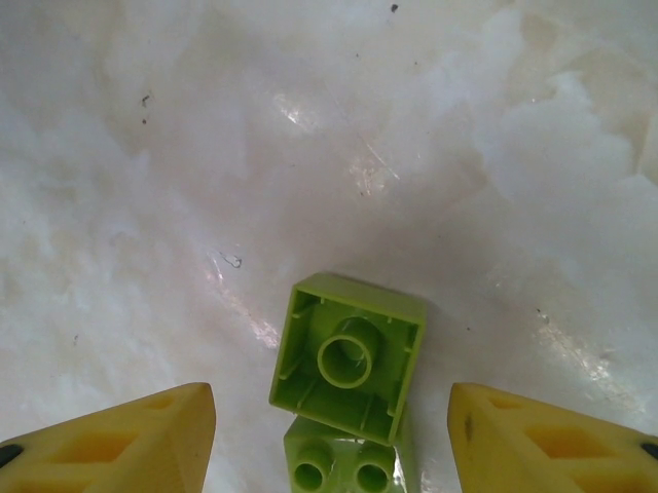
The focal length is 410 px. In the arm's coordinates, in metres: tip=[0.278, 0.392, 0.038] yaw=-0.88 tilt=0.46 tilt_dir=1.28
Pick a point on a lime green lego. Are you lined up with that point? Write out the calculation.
Lime green lego: at (350, 357)
Where the gripper would land: (337, 393)
Offset right in the image ≈ 0.002 m
Offset up in the image ≈ 0.007 m
Image right, in the arm's axes = (cos(yaw), sin(yaw)) = (cos(-0.88), sin(-0.88)) = (0.637, -0.771)
Image up, in the arm's axes = (-sin(yaw), cos(yaw)) = (0.771, 0.637)
Move = offset right × image right + offset up × image up = 0.002 × (0.637, -0.771) + 0.007 × (0.771, 0.637) = (0.007, 0.003) m
New position = tip + move = (0.278, 0.392) + (0.007, 0.003) = (0.285, 0.395) m
Distance to move = √(0.007² + 0.003²) = 0.008 m
Lined up (within 0.02 m)? 0.008 < 0.02, so yes
